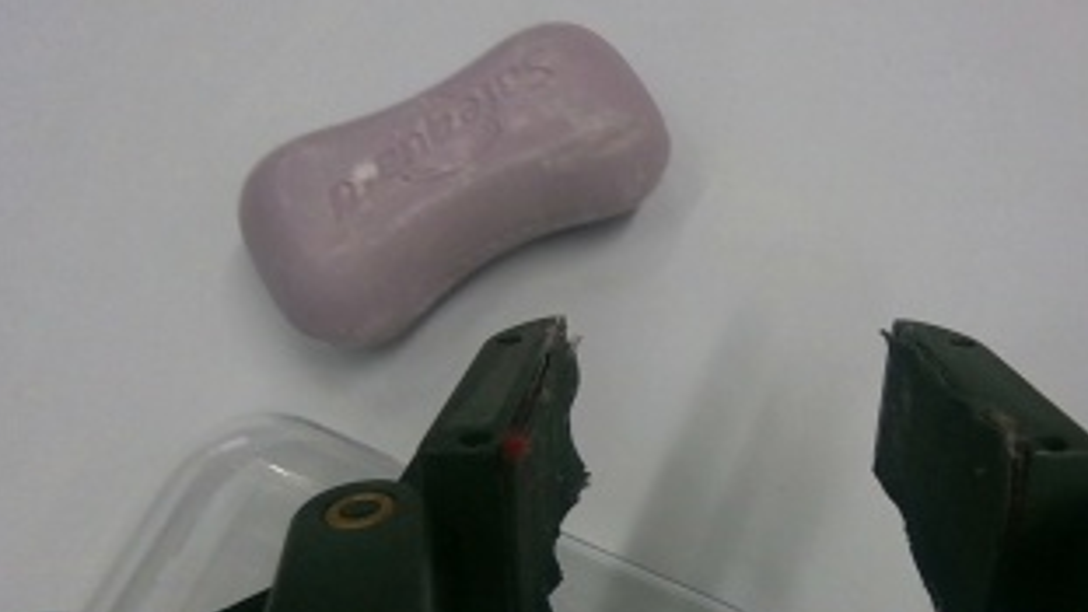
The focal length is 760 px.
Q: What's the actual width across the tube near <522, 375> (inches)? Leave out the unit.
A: no tube in view
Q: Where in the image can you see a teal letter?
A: not visible
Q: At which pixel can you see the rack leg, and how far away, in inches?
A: rack leg not visible
